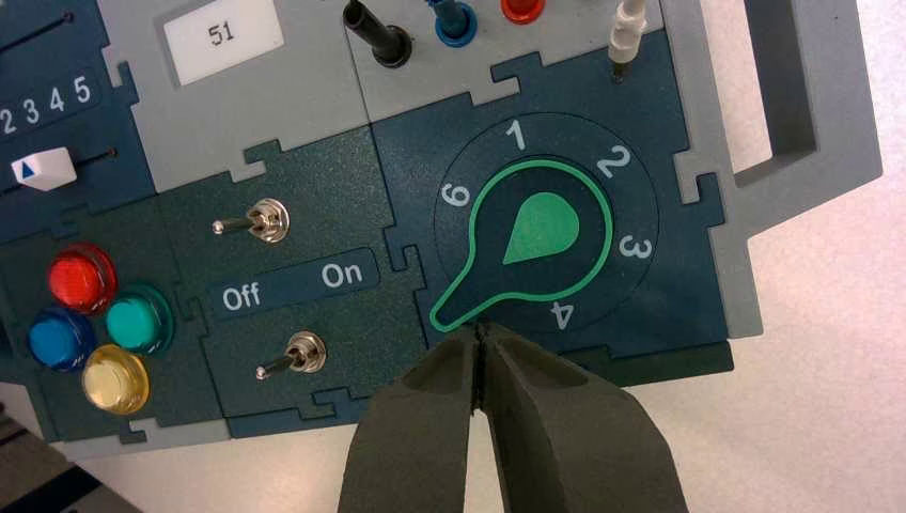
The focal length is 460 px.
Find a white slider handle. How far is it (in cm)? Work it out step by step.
Location: (44, 169)
Edges: (37, 152), (50, 189)
Apparent size = √((50 − 37)² + (189 − 152)²) = 39 px
Physical size ≈ 1.6 cm
Depth = focal length × physical size ÷ apparent size = 460 × 1.6 ÷ 39 = 18.9 cm
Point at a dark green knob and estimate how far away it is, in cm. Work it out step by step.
Location: (543, 231)
Edges: (468, 233), (591, 281)
Apparent size = √((591 − 468)² + (281 − 233)²) = 132 px
Physical size ≈ 4.1 cm
Depth = focal length × physical size ÷ apparent size = 460 × 4.1 ÷ 132 = 14.3 cm
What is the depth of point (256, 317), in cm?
18.6
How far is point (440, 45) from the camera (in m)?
0.154
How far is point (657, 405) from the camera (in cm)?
24.0
